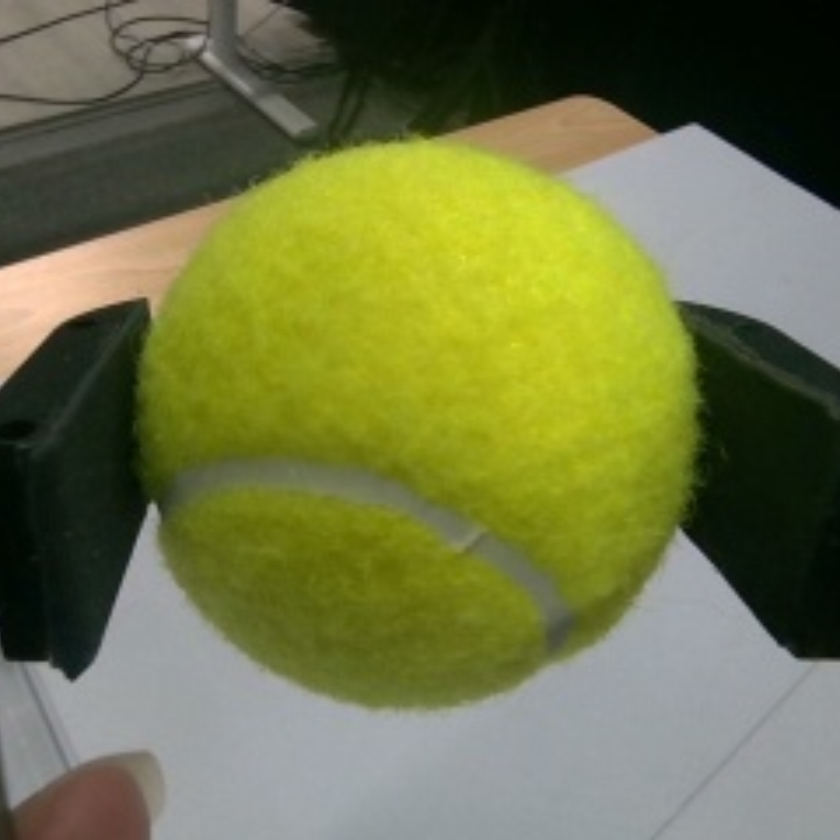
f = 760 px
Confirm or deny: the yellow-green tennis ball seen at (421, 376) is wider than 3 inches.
No

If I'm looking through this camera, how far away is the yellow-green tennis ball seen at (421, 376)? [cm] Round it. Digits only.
6

